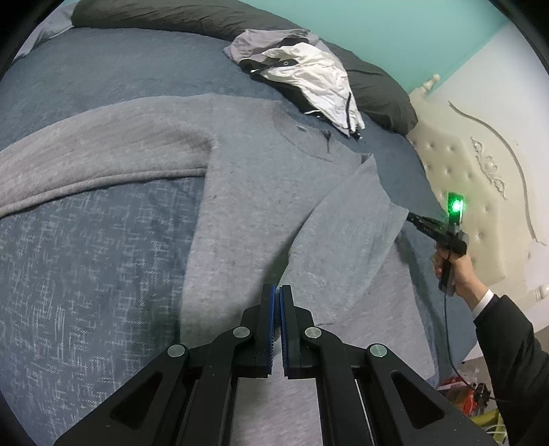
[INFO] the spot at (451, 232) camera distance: 32 cm
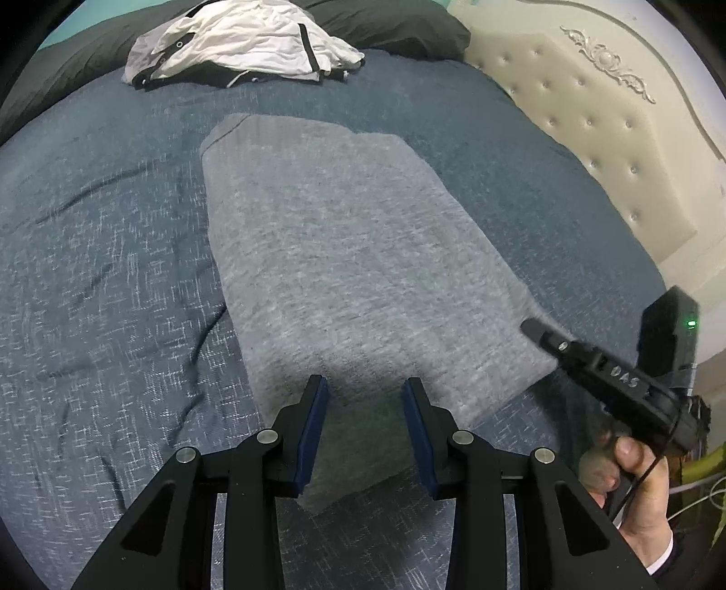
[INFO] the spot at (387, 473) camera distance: 13 cm
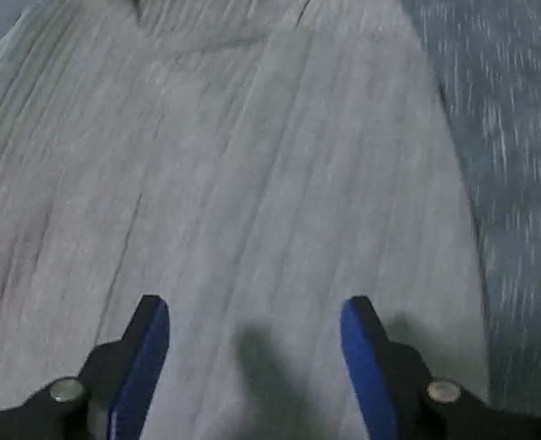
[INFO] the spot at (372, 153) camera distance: 19 cm
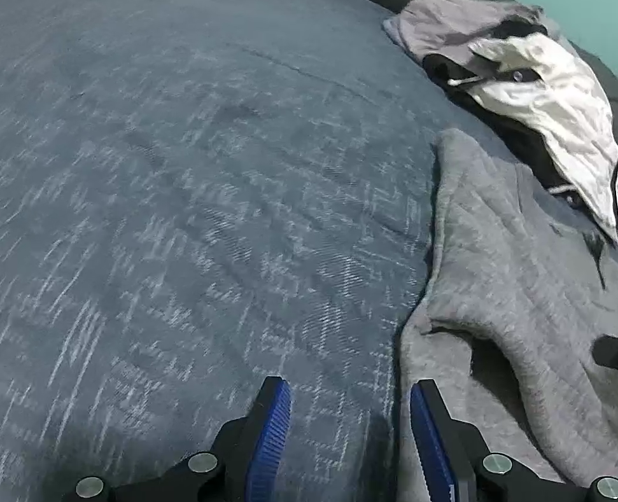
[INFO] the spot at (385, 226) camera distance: 23 cm
